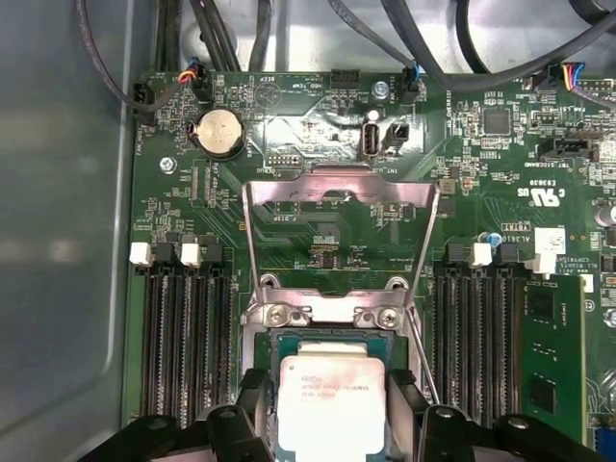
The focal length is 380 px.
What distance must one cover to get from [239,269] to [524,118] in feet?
0.468

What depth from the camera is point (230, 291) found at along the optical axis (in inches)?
6.48

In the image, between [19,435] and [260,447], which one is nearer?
[260,447]

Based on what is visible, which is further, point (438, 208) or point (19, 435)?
point (438, 208)

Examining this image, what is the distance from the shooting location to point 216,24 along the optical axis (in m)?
0.184

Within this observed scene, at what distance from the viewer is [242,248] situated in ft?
0.549

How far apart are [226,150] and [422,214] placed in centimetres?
8.9

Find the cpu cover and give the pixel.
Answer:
(288, 187)

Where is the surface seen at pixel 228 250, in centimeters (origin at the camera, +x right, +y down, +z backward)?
(-3.4, 0.7, -16.7)

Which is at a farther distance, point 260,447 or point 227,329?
point 227,329

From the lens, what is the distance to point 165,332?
0.535 feet

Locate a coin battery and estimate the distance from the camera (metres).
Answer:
(220, 133), 0.165 metres

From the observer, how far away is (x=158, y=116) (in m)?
0.172

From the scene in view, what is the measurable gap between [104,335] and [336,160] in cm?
12.2

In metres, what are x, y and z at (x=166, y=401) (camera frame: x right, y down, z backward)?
(-0.060, 0.071, -0.162)

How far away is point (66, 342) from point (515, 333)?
6.78 inches

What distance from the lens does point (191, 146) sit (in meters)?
0.171

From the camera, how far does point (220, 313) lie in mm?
164

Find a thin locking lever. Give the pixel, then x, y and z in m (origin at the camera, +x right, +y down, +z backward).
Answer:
(424,362), at (0.050, 0.054, -0.160)

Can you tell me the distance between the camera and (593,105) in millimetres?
168
